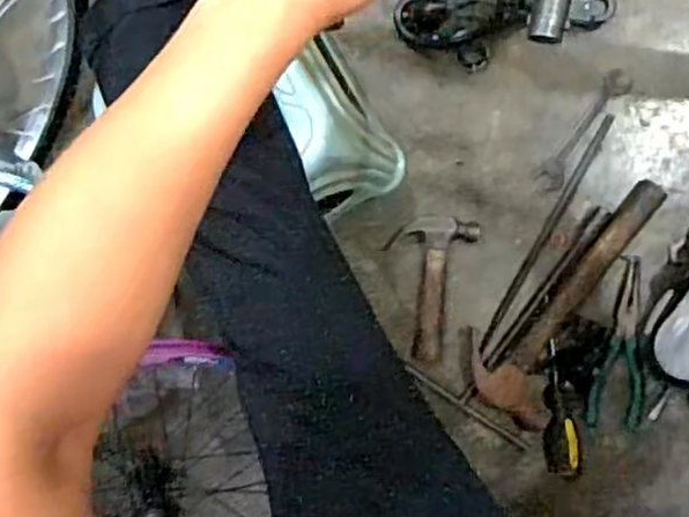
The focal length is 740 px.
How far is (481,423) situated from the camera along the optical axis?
2.946 ft

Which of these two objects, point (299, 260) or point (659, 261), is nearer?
point (299, 260)

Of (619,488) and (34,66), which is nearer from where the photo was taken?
(619,488)

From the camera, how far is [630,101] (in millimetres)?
886

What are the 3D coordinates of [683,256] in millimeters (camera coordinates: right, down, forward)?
(394, -3, 863)

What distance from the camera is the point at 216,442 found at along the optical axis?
885mm

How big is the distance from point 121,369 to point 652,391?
716 mm

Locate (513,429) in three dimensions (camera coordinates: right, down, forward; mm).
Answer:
(203, 205, 892)

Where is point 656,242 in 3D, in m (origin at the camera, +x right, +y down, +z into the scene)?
(0.365, -0.019, 0.870)

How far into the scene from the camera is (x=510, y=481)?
0.892 m

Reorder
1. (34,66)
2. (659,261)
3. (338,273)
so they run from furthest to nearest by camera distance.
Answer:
1. (34,66)
2. (659,261)
3. (338,273)

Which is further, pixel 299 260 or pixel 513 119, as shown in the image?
pixel 513 119

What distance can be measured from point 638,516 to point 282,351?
507 millimetres

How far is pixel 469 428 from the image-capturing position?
90.0cm

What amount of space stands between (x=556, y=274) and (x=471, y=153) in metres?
0.179

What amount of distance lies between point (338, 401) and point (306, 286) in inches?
4.36

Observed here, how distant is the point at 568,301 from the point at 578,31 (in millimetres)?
319

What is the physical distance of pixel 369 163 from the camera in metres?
0.812

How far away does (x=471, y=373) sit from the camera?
0.901m

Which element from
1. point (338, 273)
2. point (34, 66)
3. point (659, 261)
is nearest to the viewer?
point (338, 273)

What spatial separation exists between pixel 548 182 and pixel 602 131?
0.087 metres

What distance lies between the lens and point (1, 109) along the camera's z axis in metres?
1.015

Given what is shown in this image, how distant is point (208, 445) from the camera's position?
880 millimetres
